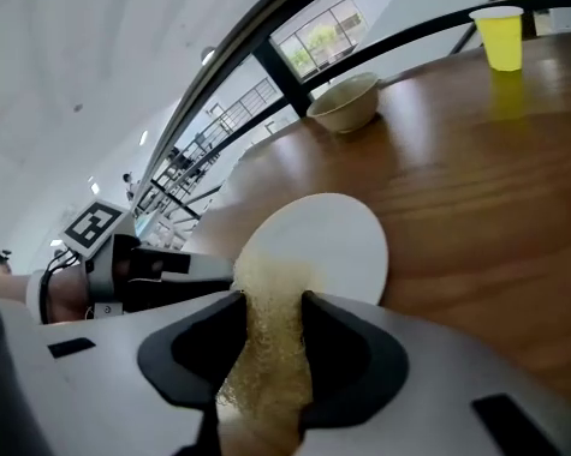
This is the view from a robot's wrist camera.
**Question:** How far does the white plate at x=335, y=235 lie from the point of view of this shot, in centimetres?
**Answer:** 15.2

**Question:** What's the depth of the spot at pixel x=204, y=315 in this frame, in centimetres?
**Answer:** 7.0

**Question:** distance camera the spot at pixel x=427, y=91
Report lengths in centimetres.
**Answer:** 17.8

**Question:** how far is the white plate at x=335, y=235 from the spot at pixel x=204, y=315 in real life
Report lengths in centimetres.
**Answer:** 11.6

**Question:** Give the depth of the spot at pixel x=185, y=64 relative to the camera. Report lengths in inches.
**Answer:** 114.9

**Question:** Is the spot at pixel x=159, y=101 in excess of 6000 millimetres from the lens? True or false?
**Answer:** False.

